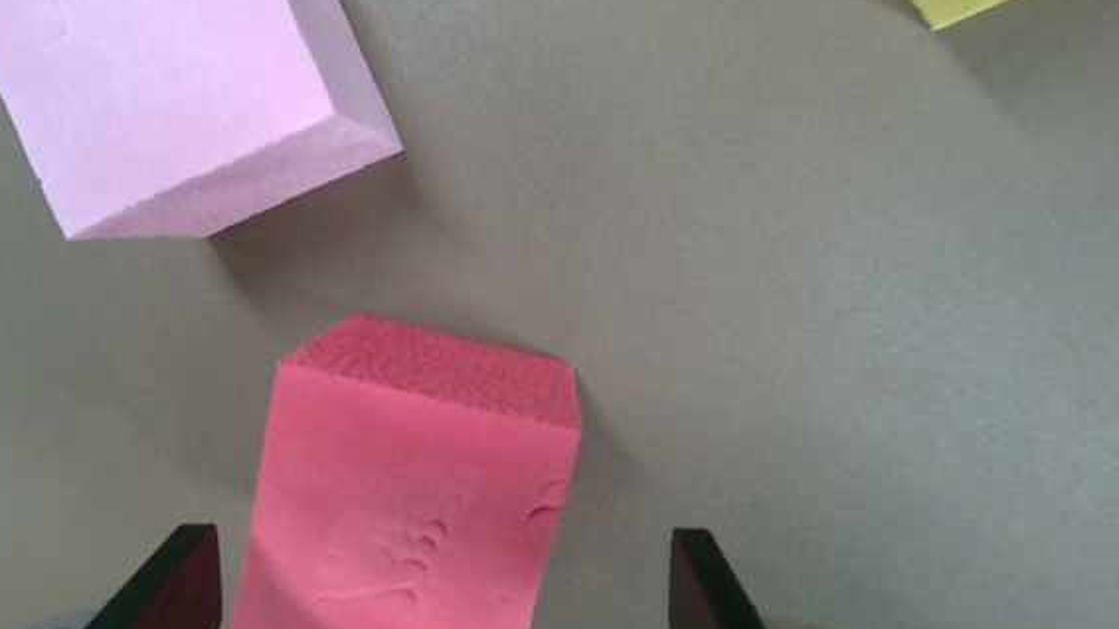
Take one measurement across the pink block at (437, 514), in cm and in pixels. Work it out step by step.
Real size ≈ 5.8 cm
Opposite edges: (262, 470), (549, 542)
Size in pixels = √((549 - 262)² + (542 - 470)²) = 296 px
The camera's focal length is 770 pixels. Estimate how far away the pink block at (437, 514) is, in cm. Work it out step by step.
Distance from the camera = focal length · real size / size in pixels = 770 · 5.8 / 296 = 15.1 cm
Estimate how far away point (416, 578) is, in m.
0.150
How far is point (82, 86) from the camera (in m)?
0.143
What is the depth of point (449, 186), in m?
0.201
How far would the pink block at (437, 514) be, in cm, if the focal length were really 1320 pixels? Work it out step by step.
Distance from the camera = focal length · real size / size in pixels = 1320 · 5.8 / 296 = 25.9 cm
